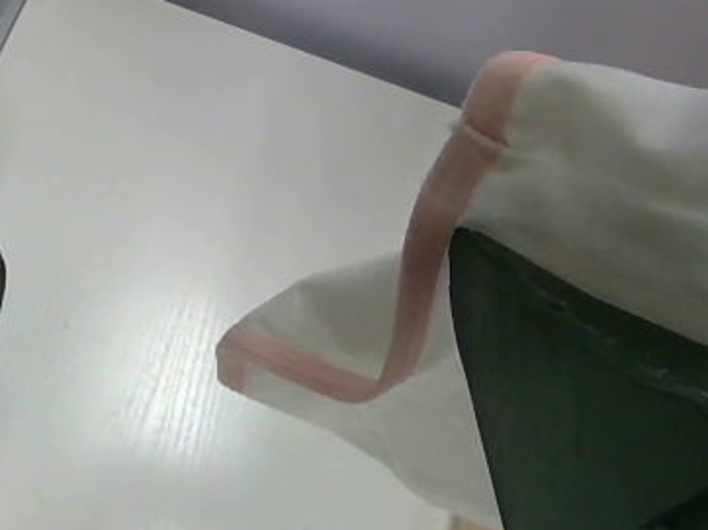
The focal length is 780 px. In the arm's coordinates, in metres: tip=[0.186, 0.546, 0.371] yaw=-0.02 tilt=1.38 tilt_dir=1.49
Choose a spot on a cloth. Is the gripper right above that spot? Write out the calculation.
Cloth: at (703, 212)
Where the gripper would land: (72, 459)
Gap right in the picture ≈ 0.055 m
Gap up in the picture ≈ -0.011 m (measured parallel to the ground, though from here the point appears above the landing spot)
Picture right, in the arm's axes = (cos(yaw), sin(yaw)) = (cos(-0.02), sin(-0.02)) = (1.000, -0.020)
Picture up, in the arm's axes = (-sin(yaw), cos(yaw)) = (0.020, 1.000)
Move = gap right × picture right + gap up × picture up = 0.055 × (1.000, -0.020) + (-0.011) × (0.020, 1.000) = (0.055, -0.012) m
New position = tip + move = (0.186, 0.546) + (0.055, -0.012) = (0.241, 0.534) m
Length of the move = √(0.055² + (-0.012)²) = 0.056 m
Lined up (within 0.02 m)? 0.056 ≥ 0.02, so no
